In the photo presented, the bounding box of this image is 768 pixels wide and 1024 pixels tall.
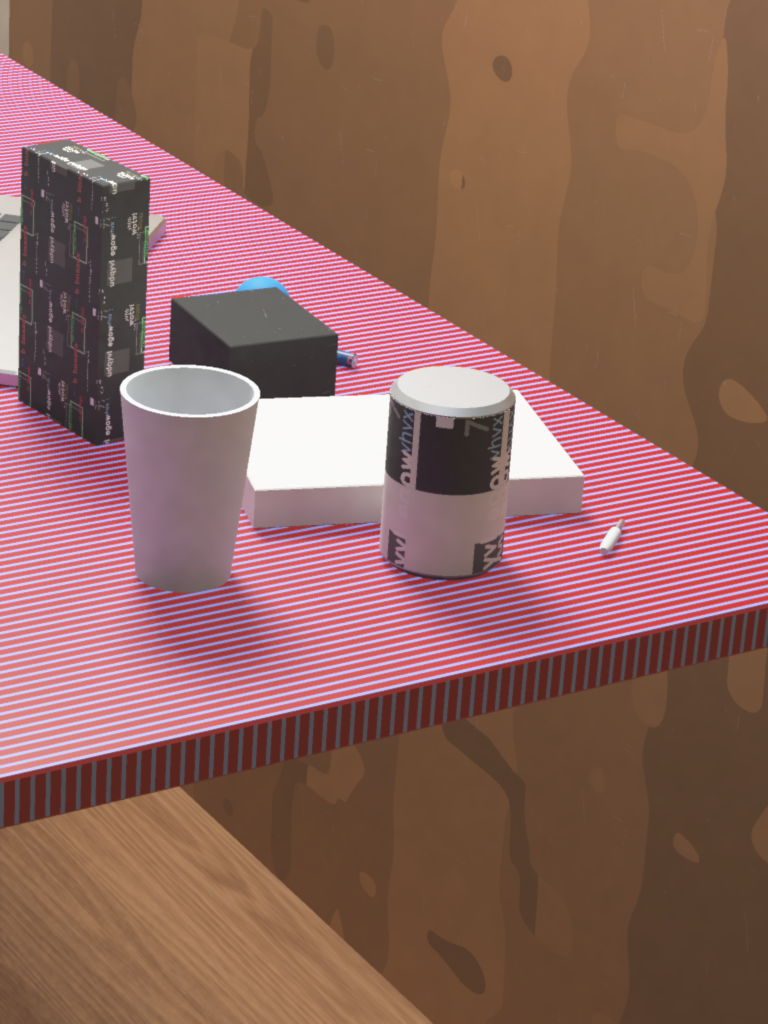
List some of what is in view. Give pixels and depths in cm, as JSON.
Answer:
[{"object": "cup", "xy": [186, 471], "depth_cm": 170.4}, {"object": "box", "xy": [81, 286], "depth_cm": 190.6}]

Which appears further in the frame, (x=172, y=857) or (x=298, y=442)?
(x=172, y=857)

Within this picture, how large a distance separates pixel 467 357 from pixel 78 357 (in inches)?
12.65

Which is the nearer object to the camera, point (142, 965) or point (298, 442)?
point (298, 442)

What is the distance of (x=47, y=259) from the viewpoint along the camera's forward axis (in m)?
1.931

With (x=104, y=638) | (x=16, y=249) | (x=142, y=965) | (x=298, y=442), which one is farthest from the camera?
(x=142, y=965)

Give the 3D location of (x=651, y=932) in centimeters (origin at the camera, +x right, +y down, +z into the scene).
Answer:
(23.3, 36.7, 263.3)

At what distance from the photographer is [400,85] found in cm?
275.6

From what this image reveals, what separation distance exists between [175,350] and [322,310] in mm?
163

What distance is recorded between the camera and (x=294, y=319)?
6.688 feet

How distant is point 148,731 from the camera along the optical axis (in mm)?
1587

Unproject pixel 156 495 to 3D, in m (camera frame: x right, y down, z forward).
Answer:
(-0.129, -0.009, 1.716)

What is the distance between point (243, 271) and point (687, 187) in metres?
0.389

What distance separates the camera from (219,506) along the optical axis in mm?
1723

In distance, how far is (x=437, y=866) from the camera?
9.617ft

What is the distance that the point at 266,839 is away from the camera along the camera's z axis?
127.27 inches

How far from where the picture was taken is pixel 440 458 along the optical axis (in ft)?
5.728

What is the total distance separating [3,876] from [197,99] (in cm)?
84.1
